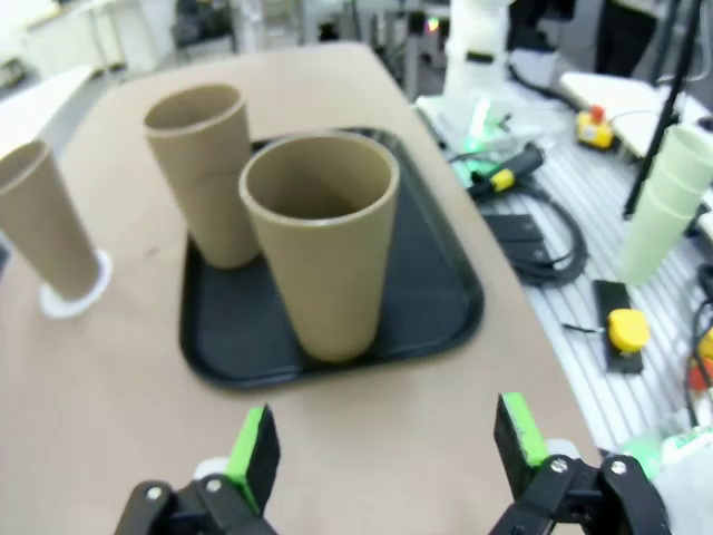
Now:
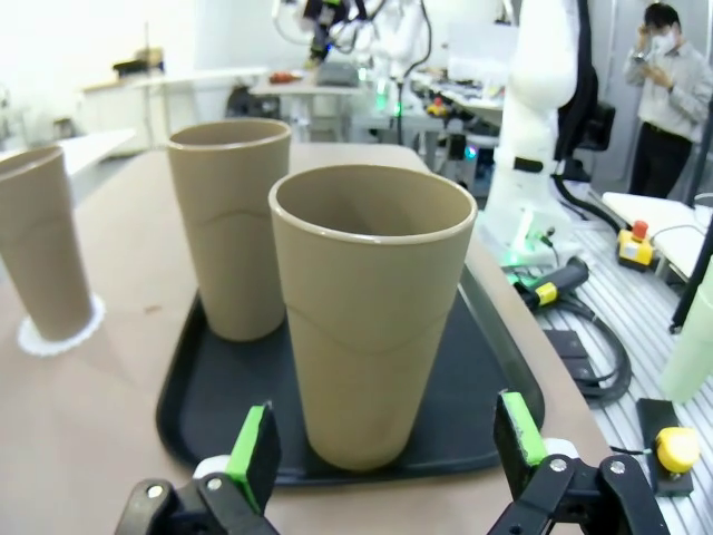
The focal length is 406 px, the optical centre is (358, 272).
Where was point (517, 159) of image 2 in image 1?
[469, 53]
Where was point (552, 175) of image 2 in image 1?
[504, 65]
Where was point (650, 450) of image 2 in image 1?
[603, 329]
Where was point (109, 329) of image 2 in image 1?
[120, 278]
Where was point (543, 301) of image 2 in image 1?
[499, 188]
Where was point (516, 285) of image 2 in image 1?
[473, 175]
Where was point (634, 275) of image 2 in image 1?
[594, 156]
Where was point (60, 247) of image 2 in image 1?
[66, 226]
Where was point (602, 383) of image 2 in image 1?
[557, 265]
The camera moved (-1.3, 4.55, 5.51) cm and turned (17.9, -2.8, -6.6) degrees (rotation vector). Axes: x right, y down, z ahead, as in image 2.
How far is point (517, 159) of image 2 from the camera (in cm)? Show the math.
Match in image 1: (469, 53)
Lens distortion: too large to triangulate
Depth by eye: about 67.3 cm
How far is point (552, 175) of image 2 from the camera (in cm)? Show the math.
Match in image 1: (504, 65)
Lens distortion: too large to triangulate
Depth by eye: about 69.9 cm
